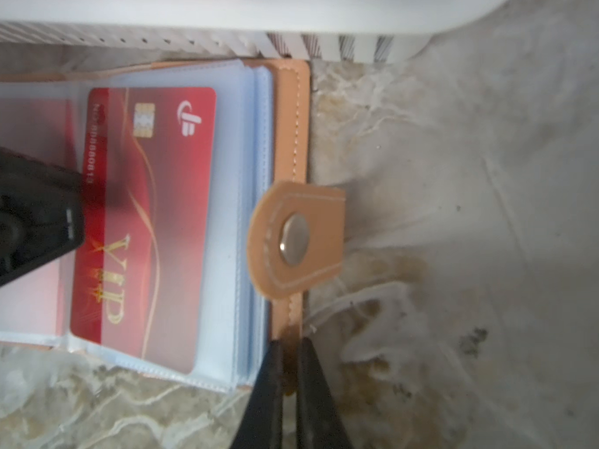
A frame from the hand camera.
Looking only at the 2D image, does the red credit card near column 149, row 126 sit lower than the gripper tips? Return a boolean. False.
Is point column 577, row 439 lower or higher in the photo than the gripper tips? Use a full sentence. In the photo, point column 577, row 439 appears lower than the gripper tips.
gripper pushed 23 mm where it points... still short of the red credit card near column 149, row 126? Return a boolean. True
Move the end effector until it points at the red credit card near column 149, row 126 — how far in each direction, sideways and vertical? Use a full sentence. For the TCP to aim directly at the red credit card near column 149, row 126, the required in-plane correction is 49 mm to the left and 60 mm up.
